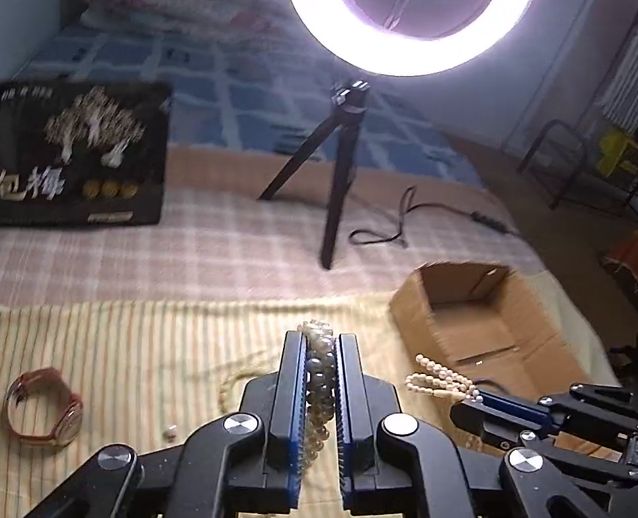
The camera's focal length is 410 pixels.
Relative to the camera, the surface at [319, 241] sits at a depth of 19.1 in.
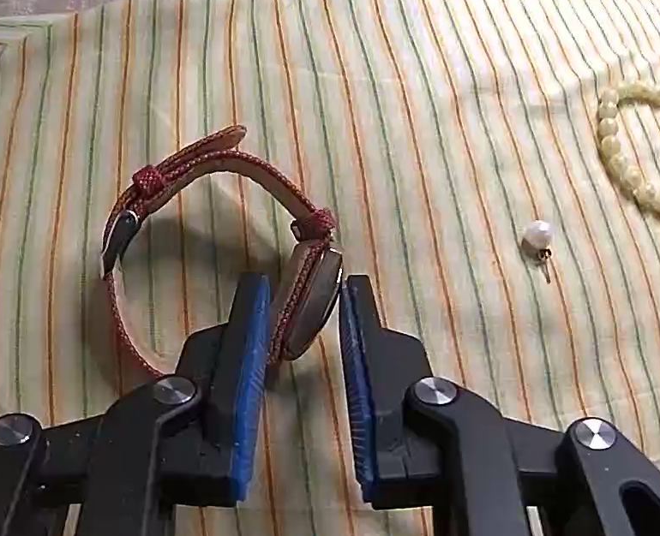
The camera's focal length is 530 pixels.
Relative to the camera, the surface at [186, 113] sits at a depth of 6.0 in.
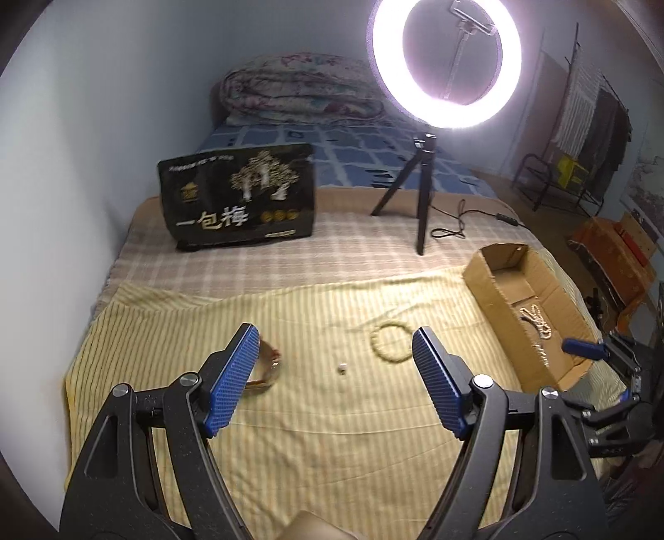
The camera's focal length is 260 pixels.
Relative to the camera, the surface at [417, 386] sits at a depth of 10.1 in.
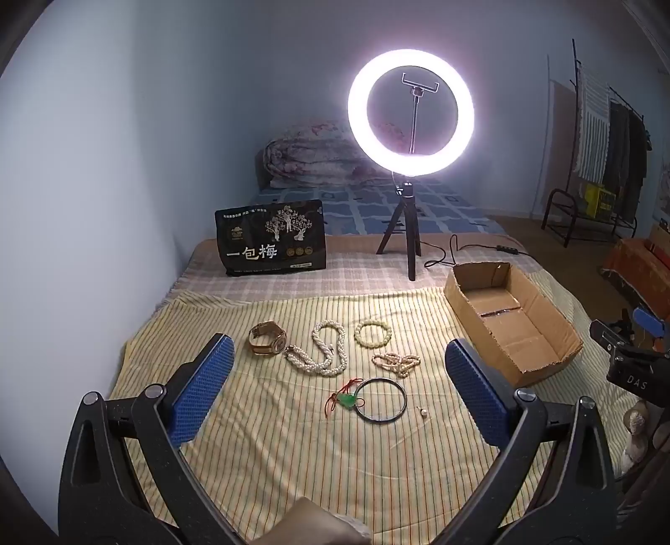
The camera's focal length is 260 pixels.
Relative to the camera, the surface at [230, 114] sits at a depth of 31.5 in.
